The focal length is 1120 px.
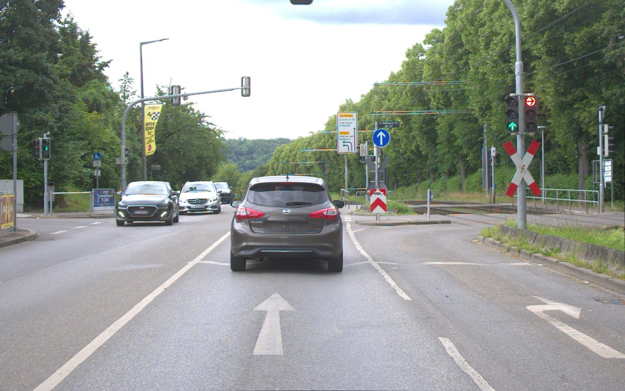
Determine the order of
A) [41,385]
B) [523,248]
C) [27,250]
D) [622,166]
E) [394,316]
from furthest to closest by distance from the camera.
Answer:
[622,166], [27,250], [523,248], [394,316], [41,385]

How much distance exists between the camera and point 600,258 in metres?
17.8

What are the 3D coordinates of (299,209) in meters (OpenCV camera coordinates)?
(-0.16, 0.27, 16.64)

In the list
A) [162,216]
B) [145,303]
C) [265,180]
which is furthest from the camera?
[162,216]

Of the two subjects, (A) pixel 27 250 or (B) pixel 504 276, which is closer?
(B) pixel 504 276

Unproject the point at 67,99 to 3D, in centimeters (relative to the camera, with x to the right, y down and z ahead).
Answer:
(-1150, -434, 5287)

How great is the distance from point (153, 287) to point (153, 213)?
20468 mm

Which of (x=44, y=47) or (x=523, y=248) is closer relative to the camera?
(x=523, y=248)

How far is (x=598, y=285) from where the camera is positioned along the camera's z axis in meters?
15.8

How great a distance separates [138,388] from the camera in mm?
8062

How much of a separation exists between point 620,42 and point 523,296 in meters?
36.6

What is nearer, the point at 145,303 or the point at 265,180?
the point at 145,303

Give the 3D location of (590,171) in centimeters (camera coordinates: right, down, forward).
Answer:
(1363, -99, 5432)

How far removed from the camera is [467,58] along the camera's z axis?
253 feet

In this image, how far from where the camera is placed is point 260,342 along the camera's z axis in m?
10.2

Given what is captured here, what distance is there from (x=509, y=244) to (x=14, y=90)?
3088 centimetres

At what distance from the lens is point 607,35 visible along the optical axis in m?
49.8

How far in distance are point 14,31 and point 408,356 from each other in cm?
4353

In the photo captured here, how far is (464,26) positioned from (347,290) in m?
63.6

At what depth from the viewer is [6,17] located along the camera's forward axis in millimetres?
49889

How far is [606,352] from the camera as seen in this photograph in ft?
32.0

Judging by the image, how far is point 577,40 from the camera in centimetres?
5047

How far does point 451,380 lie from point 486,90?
62.2 meters
